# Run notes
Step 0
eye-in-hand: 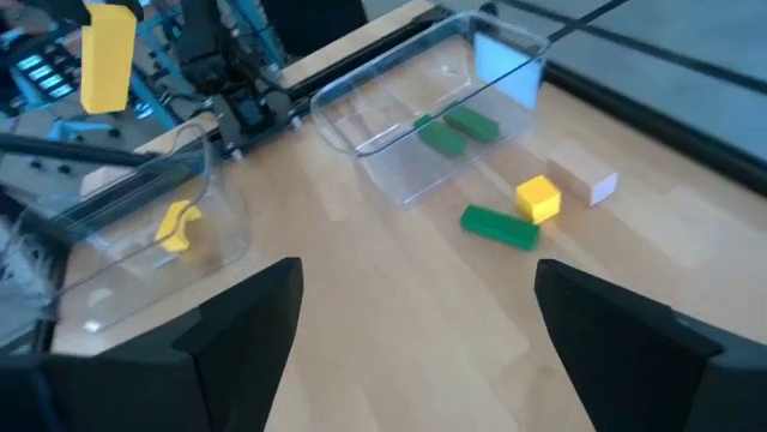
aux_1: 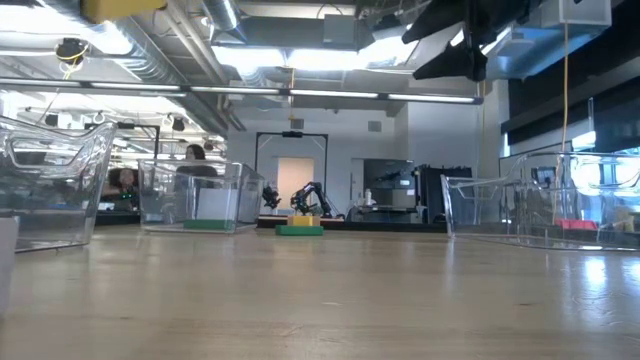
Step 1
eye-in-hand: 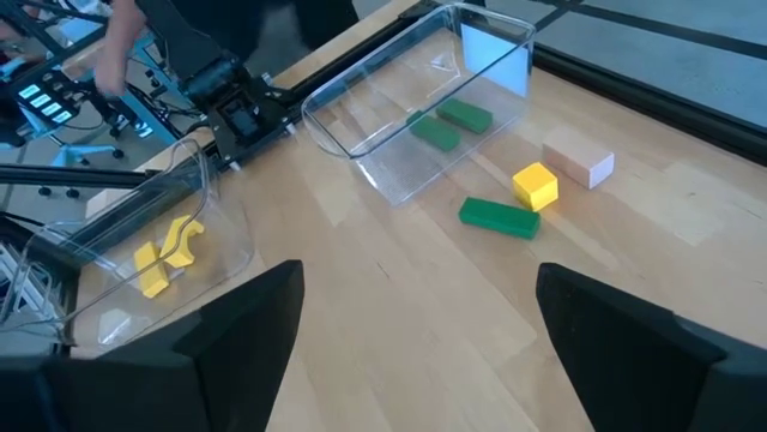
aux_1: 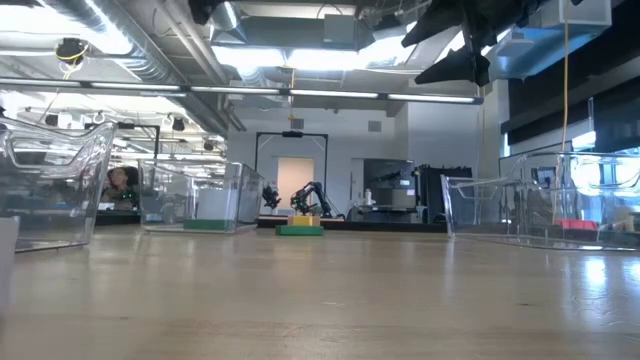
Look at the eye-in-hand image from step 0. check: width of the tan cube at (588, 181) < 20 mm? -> No
